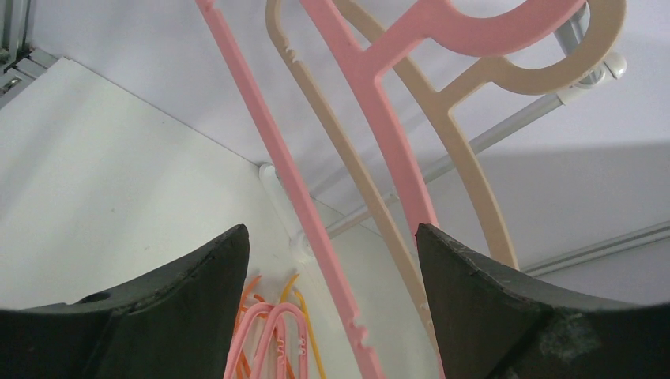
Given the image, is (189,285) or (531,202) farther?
(531,202)

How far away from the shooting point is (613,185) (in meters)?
0.683

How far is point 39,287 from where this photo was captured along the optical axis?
0.396 m

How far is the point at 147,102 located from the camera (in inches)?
24.00

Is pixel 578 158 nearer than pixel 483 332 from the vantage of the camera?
No

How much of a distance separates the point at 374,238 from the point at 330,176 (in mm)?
234

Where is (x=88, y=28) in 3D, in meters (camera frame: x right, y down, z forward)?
(-0.379, -0.248, 0.514)

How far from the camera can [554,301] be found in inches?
2.57

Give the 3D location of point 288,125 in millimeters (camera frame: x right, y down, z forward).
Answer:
(-89, -121, 633)

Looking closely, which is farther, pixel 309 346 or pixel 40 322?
pixel 309 346

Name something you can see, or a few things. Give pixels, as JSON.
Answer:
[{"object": "beige hanger", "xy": [466, 166]}, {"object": "pink bar", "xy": [312, 225]}]

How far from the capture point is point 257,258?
61.3 centimetres

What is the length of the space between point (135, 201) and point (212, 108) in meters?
0.209

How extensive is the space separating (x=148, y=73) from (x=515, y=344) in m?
0.653

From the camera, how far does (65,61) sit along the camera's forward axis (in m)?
0.545

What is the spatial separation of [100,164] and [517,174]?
74.0 cm

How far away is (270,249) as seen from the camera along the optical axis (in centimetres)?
64.1

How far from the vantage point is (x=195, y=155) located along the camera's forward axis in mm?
627
